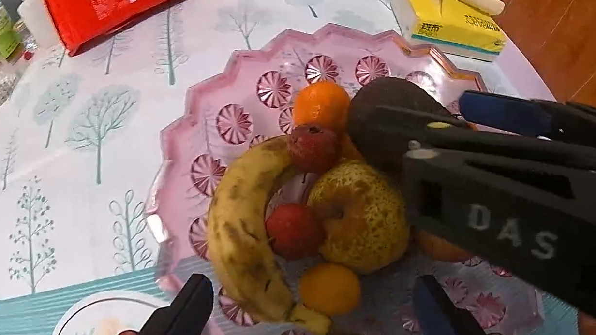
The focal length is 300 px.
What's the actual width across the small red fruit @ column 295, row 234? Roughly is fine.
0.03 m

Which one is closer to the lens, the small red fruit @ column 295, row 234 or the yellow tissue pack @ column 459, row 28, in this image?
the small red fruit

